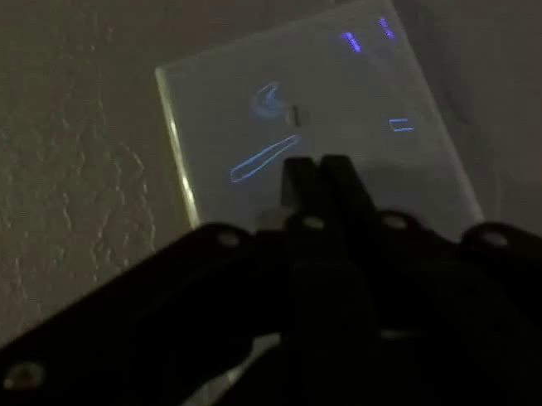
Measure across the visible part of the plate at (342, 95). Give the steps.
Physical span ≈ 8.8 cm
Edges: (182, 188), (461, 101)
Apparent span = √((461 - 182)² + (188 - 101)²) = 292 px
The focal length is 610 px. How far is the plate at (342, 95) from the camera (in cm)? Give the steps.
Depth = focal length · physical span / apparent span = 610 · 8.8 / 292 = 18.4 cm
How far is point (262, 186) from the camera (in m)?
0.18
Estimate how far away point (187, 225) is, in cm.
18.8
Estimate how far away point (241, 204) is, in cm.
18.5
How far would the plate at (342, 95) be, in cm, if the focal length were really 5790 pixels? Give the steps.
Depth = focal length · physical span / apparent span = 5790 · 8.8 / 292 = 174.5 cm
